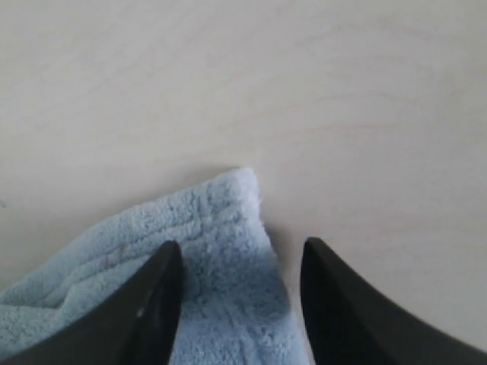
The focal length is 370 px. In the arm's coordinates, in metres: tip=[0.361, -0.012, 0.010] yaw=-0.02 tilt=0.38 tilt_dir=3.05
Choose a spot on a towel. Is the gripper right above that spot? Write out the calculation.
Towel: at (221, 229)
Spot straight below the gripper: (243, 264)
Gap right in the picture: about -0.008 m
Gap up in the picture: about 0.010 m
Picture right, in the arm's axes = (cos(yaw), sin(yaw)) = (cos(-0.02), sin(-0.02)) = (1.000, -0.020)
Picture up, in the arm's axes = (-sin(yaw), cos(yaw)) = (0.020, 1.000)
Move = gap right * picture right + gap up * picture up = -0.008 * (1.000, -0.020) + 0.010 * (0.020, 1.000) = (-0.008, 0.010) m
Target = tip + move = (0.361, -0.012) + (-0.008, 0.010) = (0.353, -0.002) m
Distance to move = sqrt((-0.008)^2 + 0.010^2) = 0.013 m
Lined up (within 0.02 m)? 0.013 < 0.02, so yes
